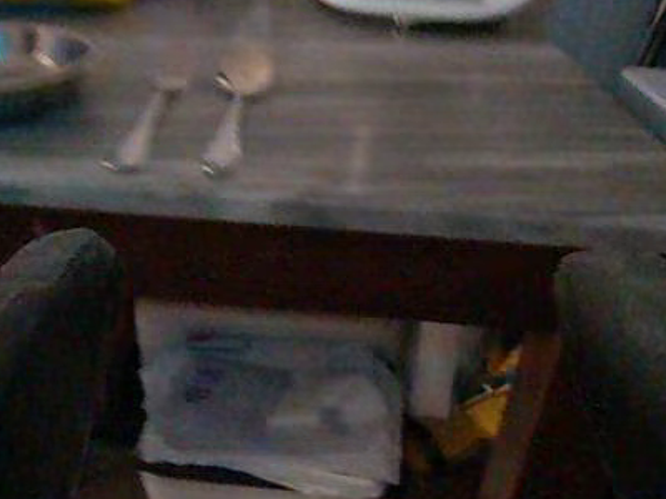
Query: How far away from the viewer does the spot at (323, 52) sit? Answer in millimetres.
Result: 597mm
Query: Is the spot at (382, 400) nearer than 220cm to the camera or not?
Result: Yes
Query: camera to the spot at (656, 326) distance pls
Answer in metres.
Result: 0.077m
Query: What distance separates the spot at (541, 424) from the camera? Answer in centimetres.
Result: 45.4cm
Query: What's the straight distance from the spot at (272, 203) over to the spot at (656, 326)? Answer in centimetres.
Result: 28.5cm
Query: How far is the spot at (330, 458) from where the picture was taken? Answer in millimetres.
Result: 805mm
